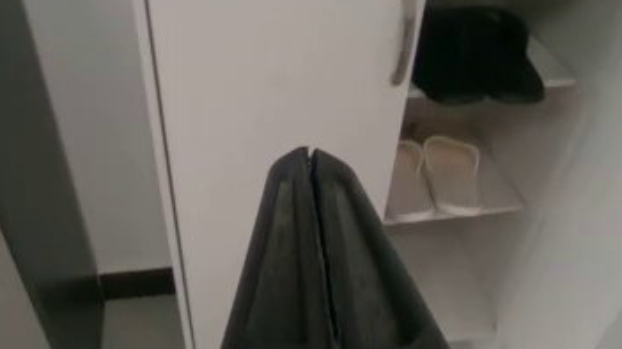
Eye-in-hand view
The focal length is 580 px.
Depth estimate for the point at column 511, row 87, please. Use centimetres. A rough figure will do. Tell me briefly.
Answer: The point at column 511, row 87 has a depth from the camera of 72 centimetres.
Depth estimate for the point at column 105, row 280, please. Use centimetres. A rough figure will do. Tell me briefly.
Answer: The point at column 105, row 280 has a depth from the camera of 112 centimetres.
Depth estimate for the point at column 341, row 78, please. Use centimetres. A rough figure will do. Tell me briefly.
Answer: The point at column 341, row 78 has a depth from the camera of 60 centimetres.
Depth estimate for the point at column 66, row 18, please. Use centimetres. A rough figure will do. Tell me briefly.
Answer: The point at column 66, row 18 has a depth from the camera of 79 centimetres.
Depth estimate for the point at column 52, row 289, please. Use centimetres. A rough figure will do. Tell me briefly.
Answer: The point at column 52, row 289 has a depth from the camera of 77 centimetres.
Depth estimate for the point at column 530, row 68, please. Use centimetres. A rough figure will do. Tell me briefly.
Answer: The point at column 530, row 68 has a depth from the camera of 75 centimetres.
